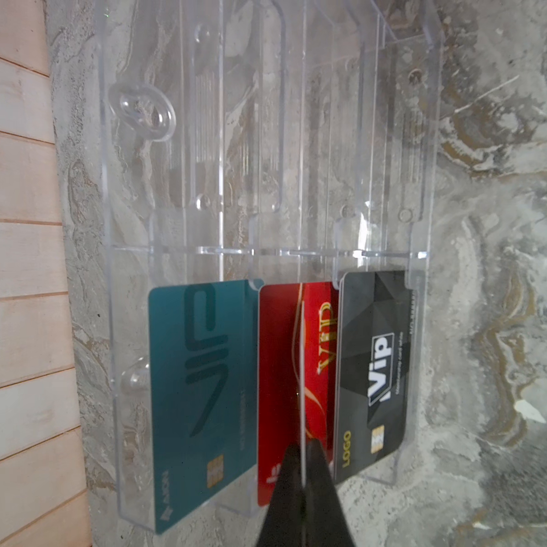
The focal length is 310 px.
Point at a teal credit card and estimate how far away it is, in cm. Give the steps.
Position in the image: (200, 317)
Edges: (204, 283), (211, 497)
Span in pixels = √((211 − 204)² + (497 − 283)²) = 214 px
Actual span ≈ 8.6 cm
Distance from the camera = focal length × actual span ÷ span in pixels = 310 × 8.6 ÷ 214 = 12.5 cm
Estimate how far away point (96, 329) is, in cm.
28.4
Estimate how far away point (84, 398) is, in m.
0.304
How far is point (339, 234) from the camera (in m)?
0.173
